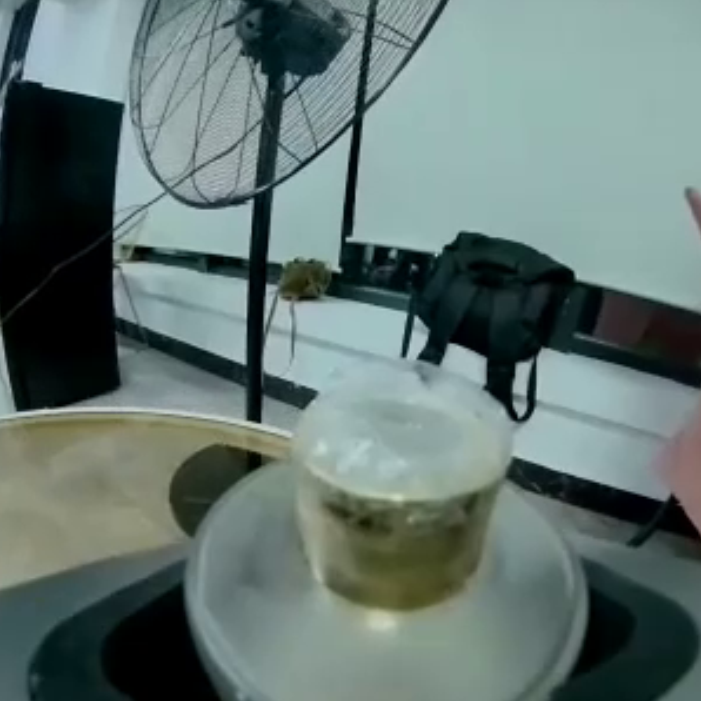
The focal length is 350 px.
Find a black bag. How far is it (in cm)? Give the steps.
Pixel: (492, 306)
Edges: (429, 274), (546, 345)
Apparent size = √((546 - 429)² + (345 - 274)²) = 137 px
Physical size ≈ 40.4 cm
Depth = focal length × physical size / apparent size = 350 × 40.4 / 137 = 103.2 cm
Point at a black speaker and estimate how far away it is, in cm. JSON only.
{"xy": [57, 234], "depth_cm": 92.2}
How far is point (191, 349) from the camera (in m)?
1.619
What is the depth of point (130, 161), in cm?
189.7
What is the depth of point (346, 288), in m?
1.525
